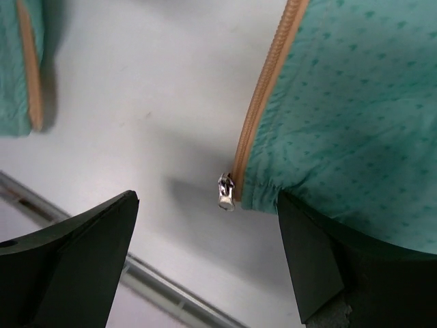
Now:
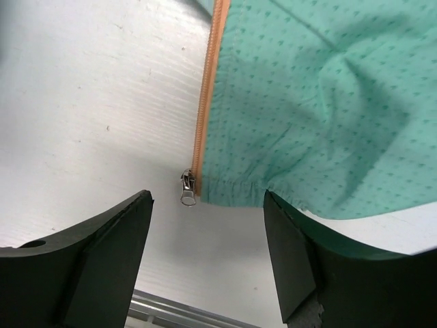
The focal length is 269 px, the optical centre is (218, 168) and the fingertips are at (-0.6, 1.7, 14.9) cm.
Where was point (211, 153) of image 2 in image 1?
[258, 158]
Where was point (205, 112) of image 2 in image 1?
[257, 113]
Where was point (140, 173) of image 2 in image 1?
[183, 159]
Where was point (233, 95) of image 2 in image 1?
[301, 96]
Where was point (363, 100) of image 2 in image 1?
out of view
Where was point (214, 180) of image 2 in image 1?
[260, 186]
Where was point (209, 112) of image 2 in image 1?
[263, 114]
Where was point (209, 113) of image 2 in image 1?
[262, 114]
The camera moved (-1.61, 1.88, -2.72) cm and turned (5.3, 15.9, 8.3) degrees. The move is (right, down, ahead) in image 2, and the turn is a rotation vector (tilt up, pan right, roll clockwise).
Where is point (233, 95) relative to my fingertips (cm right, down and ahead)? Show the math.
Same point in image 1: (301, 96)
Lens distortion: small
With the camera's turn undone = (301, 96) rotated by (-5.3, -15.9, -8.3) degrees = (214, 119)
Disparity in y = 119 - 95 = 24 px
Pixels from centre = 119 - 168 = -49 px
Depth = (focal length × move down - pixels from centre × move ahead) / disparity = (269 × 1.88 - (-49) × (-2.72)) / 24 = (505.72 - 133.28) / 24 = 372.44 / 24 = 15.5 cm
Right of the camera = (x - centre x) × depth / focal length = (233 - 218) × 15.5 / 269 = 0.9 cm
Down from the camera = (y - centre y) × depth / focal length = (95 - 168) × 15.5 / 269 = -4.2 cm
Offset = (right, down, depth) - fingertips = (0.9, -4.2, 15.5) - (-0.6, 1.7, 14.9) = (1.5, -5.9, 0.6) cm
If I closed now, would that point be between the fingertips? no
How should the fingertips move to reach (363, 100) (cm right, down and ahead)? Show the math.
Same point in image 1: out of view, so can't triangulate
Depth by eye ≈ 13.3 cm
Right of the camera = (x - centre x) × depth / focal length = (363 - 218) × 13.3 / 269 = 7.2 cm
Down from the camera = (y - centre y) × depth / focal length = (100 - 168) × 13.3 / 269 = -3.4 cm
Offset = (right, down, depth) - fingertips = (7.2, -3.4, 13.3) - (-0.6, 1.7, 14.9) = (7.8, -5.1, -1.6) cm
If I closed now, would that point be between the fingertips? no
